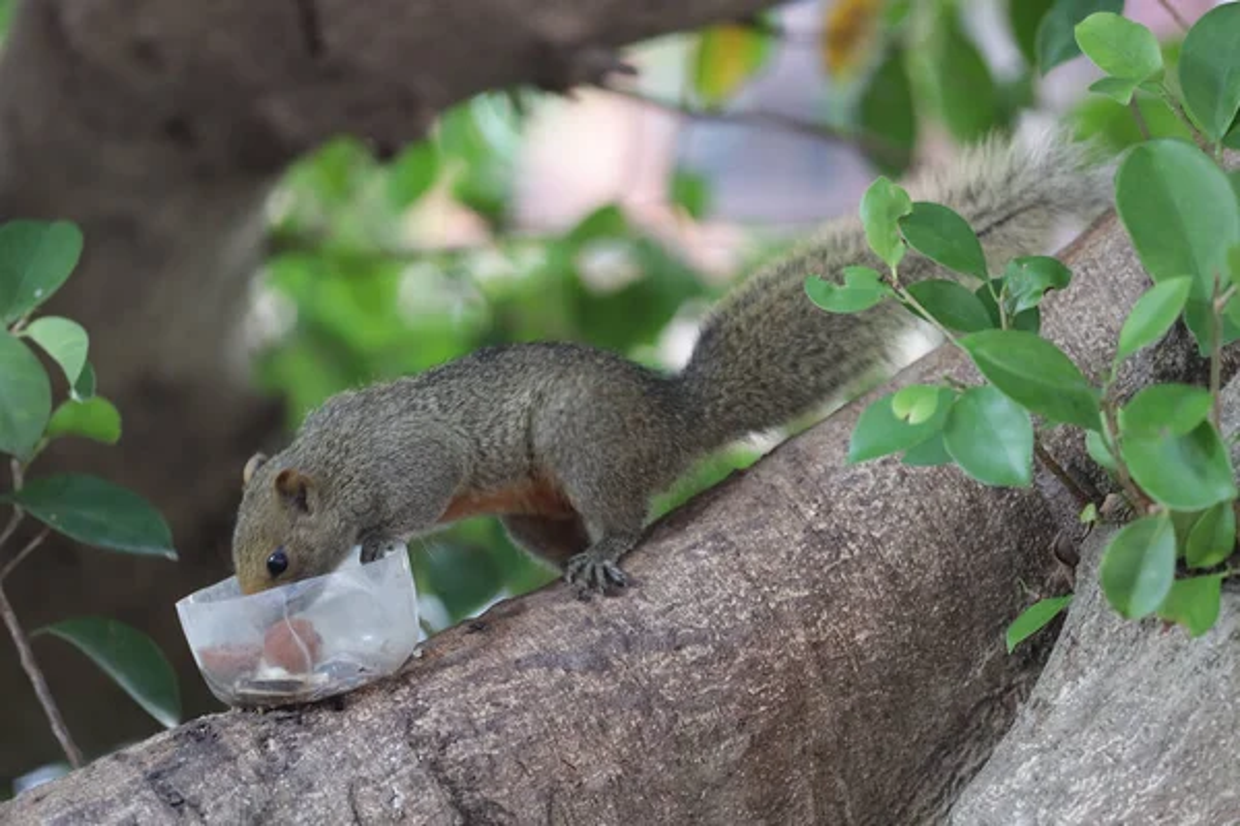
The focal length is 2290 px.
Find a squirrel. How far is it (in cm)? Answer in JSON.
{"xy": [618, 409], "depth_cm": 91.7}
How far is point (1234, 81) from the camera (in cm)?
66.9
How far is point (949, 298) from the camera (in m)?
0.682
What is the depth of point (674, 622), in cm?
75.0
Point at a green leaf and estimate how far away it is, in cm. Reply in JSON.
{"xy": [125, 661], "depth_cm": 84.8}
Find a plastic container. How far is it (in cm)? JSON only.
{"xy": [304, 632], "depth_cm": 74.9}
